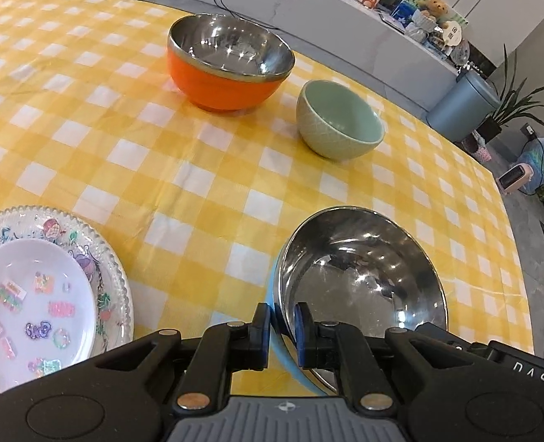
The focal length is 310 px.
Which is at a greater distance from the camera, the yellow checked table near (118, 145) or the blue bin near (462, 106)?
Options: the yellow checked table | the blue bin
the blue bin
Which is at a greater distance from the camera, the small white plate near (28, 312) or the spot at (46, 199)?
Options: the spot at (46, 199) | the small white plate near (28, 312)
the spot at (46, 199)
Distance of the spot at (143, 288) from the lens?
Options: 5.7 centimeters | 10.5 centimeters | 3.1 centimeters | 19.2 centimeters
19.2 centimeters
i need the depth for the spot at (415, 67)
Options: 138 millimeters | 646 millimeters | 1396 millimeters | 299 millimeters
1396 millimeters
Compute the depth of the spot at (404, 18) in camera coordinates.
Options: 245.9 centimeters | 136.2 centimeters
136.2 centimeters
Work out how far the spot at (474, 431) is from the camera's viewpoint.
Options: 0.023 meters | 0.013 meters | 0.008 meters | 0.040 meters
0.040 meters
